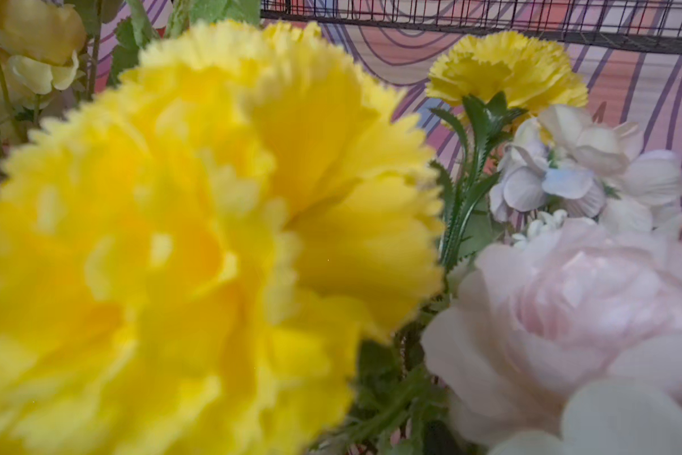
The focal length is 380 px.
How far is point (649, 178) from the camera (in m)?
0.14
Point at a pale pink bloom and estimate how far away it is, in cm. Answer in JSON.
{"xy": [587, 305], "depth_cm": 7.3}
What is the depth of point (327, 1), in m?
0.42
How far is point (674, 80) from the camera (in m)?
0.33
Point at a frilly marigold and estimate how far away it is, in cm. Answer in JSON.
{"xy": [515, 64], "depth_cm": 17.4}
